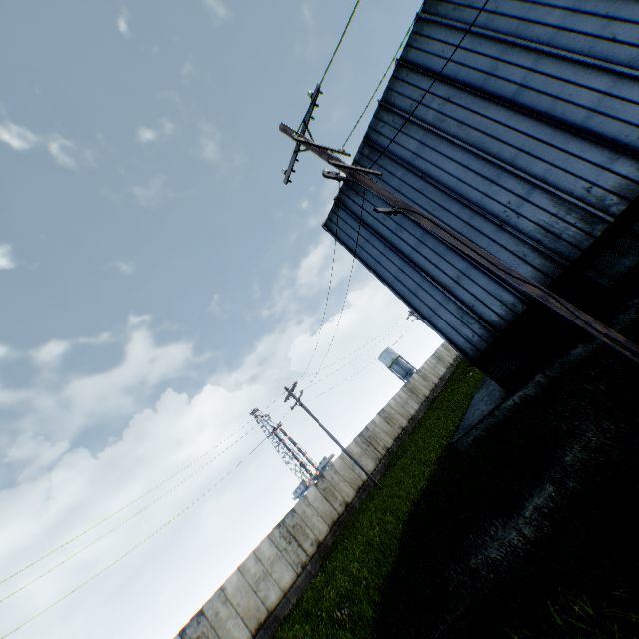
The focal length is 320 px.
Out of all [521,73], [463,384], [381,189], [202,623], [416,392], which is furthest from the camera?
[416,392]

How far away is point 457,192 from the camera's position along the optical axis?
1146cm

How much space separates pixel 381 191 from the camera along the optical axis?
6.99m

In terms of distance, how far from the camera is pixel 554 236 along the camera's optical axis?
376 inches

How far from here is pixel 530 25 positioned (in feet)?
31.0

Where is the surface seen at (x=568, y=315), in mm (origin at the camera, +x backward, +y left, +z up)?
(-5617, -4380, 79)

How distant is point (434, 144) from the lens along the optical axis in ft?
39.0

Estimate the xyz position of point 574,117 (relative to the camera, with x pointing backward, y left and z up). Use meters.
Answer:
(-8.95, -7.15, 5.67)

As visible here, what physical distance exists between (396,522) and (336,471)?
1343 cm

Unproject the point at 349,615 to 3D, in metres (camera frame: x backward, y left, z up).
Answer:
(-8.66, -0.83, -8.02)

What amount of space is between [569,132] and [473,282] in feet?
16.0

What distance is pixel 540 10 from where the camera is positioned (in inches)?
364

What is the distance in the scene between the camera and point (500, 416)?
11.2 meters

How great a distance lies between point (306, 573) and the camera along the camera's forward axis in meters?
19.5

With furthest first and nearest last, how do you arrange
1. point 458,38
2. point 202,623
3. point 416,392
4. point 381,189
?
point 416,392, point 202,623, point 458,38, point 381,189

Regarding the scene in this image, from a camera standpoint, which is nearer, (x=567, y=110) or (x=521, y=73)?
(x=567, y=110)

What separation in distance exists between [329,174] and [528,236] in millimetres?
7186

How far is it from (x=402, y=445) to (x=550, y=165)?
24501mm

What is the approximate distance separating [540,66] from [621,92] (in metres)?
2.34

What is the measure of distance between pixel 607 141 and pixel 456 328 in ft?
21.8

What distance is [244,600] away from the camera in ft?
57.2

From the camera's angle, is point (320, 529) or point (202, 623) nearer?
point (202, 623)

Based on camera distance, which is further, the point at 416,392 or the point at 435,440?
the point at 416,392
